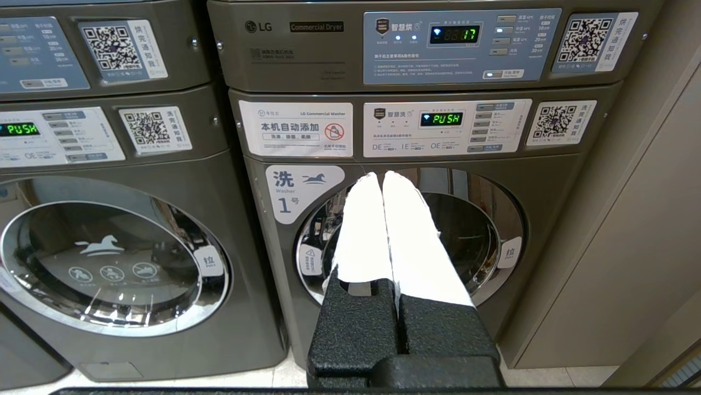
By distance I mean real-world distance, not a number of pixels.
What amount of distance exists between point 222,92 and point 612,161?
760mm

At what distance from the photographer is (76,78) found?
21.38 inches

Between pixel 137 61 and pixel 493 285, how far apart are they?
0.891 metres

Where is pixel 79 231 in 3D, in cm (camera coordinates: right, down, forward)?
(-58.5, 7.5, 75.8)

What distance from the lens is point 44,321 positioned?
930mm

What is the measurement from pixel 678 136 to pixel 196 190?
912mm

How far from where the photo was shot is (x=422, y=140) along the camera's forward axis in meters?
0.618

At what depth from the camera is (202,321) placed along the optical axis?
3.186 feet

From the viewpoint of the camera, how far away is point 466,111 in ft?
1.916

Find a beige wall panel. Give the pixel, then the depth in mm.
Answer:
(645, 247), 838 mm

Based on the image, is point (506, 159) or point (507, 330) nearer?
point (506, 159)

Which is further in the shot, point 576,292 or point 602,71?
point 576,292

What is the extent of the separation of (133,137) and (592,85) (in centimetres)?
77.9

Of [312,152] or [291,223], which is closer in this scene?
[312,152]

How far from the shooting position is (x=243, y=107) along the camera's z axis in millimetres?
592

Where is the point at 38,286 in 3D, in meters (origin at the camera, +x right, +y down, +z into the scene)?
(-0.750, 0.212, 0.842)

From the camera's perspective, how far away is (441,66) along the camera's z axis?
0.533 m

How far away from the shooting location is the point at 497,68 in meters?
0.539
